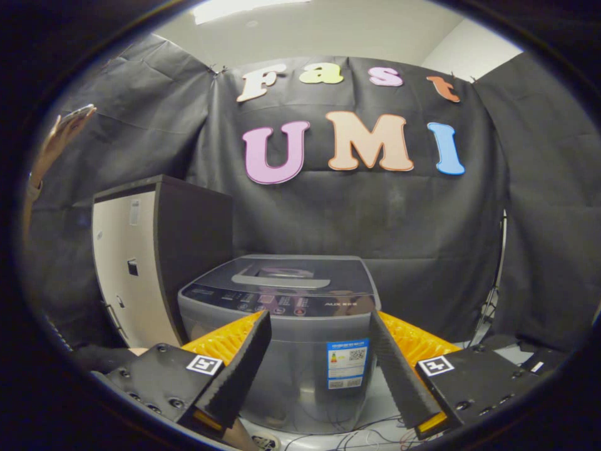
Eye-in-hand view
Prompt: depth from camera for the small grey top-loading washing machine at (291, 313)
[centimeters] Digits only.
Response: 28.1

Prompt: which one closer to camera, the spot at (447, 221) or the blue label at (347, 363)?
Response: blue label at (347, 363)

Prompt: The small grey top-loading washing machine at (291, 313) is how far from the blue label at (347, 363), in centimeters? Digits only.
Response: 14.6

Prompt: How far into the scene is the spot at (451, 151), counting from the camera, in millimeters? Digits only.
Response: 650

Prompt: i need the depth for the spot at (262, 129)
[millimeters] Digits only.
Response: 787

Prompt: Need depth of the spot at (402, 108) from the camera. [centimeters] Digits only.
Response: 68.0

